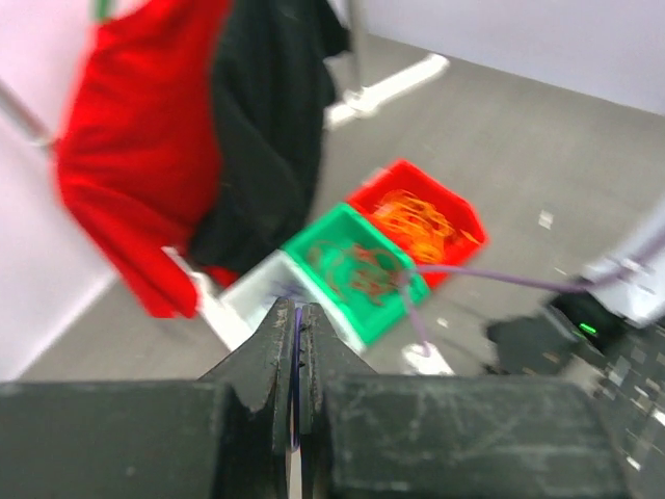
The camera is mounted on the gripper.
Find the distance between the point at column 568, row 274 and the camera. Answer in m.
0.661
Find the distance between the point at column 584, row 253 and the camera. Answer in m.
0.675
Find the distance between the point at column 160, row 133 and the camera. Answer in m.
0.510
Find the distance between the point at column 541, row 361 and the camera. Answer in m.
0.400
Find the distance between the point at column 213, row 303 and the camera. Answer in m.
0.704
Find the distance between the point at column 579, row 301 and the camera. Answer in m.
0.432
